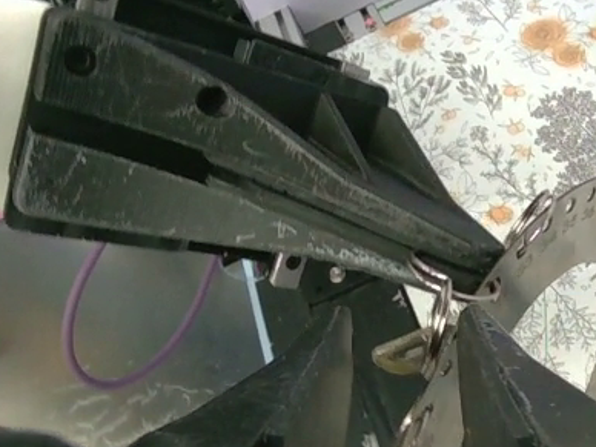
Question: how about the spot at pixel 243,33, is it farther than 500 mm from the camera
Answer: no

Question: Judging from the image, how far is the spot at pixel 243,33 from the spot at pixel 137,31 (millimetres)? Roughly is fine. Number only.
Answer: 37

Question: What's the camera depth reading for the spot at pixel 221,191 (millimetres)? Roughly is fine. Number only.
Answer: 177

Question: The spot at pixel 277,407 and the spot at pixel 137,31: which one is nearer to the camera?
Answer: spot at pixel 277,407

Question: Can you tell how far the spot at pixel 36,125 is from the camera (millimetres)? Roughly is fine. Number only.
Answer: 181

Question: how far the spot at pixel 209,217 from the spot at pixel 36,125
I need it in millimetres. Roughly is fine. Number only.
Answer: 49

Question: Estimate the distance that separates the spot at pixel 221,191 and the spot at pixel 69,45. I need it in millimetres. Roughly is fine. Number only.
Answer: 49

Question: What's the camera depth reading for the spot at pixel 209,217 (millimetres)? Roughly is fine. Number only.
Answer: 179

